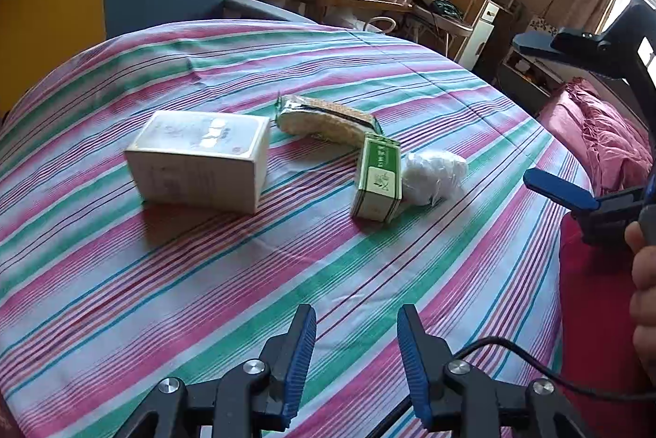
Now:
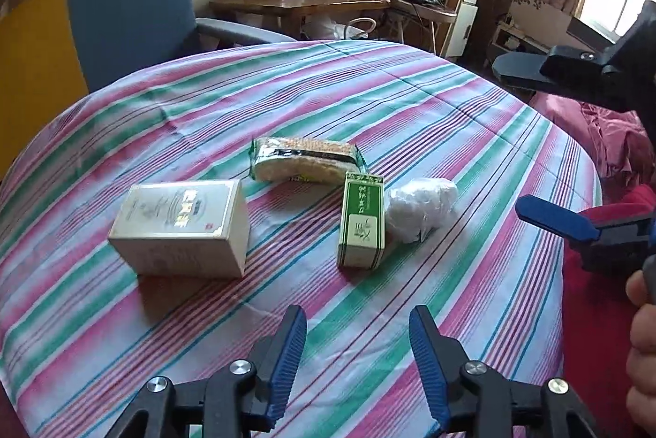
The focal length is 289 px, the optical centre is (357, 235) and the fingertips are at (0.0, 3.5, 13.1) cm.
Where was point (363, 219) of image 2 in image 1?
[382, 172]
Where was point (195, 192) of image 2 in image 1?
[224, 121]
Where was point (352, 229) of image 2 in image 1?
[371, 178]
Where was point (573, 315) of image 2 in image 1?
[571, 292]
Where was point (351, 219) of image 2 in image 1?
[371, 170]
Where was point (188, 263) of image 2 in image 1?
[203, 189]
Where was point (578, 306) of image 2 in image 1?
[576, 283]
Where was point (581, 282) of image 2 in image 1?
[578, 261]
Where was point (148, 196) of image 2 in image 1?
[173, 121]
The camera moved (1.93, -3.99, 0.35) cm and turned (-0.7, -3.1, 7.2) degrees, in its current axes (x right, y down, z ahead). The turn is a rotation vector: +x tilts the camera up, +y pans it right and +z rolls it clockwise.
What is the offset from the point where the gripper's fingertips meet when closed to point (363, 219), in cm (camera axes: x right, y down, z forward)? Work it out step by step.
Match in image 1: (382, 172)
Lens distortion: small
With the camera's turn undone = (382, 172) rotated by (0.7, 3.1, -7.2) degrees = (389, 164)
Parallax in y = 164 - 219 = -55 px
Pixels from centre = 164 - 235 = -71 px
Depth = (focal length * move down - pixels from centre * move ahead) / parallax = (289 * (-3.99) - (-71) * 0.35) / (-55) = (-1153.11 - (-24.85)) / (-55) = -1128.26 / (-55) = 20.5 cm
Right of the camera = (x - centre x) * depth / focal length = (363 - 357) * 20.5 / 289 = 0.4 cm
Down from the camera = (y - centre y) * depth / focal length = (219 - 235) * 20.5 / 289 = -1.1 cm
Offset = (right, down, depth) - fingertips = (0.4, -1.1, 20.5) - (0.0, 3.5, 13.1) = (0.4, -4.6, 7.4) cm
If I closed now, would that point be between the fingertips? no
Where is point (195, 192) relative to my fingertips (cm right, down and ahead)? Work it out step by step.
Match in image 1: (224, 121)
Lens distortion: too large to triangulate
Estimated depth: about 17.4 cm
Right of the camera: about -11.1 cm
Down from the camera: about -2.9 cm
Offset = (right, down, depth) - fingertips = (-11.1, -2.9, 17.4) - (0.0, 3.5, 13.1) = (-11.1, -6.4, 4.3) cm
If I closed now, would that point be between the fingertips? no
